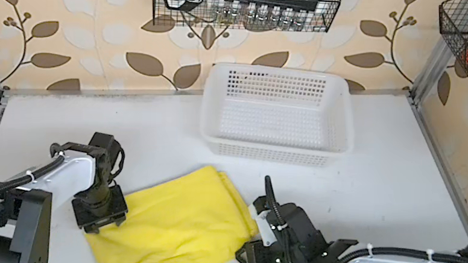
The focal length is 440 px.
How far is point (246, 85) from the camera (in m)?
1.180
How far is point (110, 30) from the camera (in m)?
1.103
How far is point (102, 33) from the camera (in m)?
1.121
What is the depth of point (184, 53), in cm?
116.0
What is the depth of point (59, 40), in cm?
113.0
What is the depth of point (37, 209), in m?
0.518
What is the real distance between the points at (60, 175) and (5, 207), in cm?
8.7
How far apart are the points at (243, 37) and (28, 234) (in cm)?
79.0
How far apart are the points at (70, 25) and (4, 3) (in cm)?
15.8
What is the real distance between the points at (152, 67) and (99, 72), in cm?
14.7
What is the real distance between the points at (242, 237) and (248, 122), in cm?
34.8
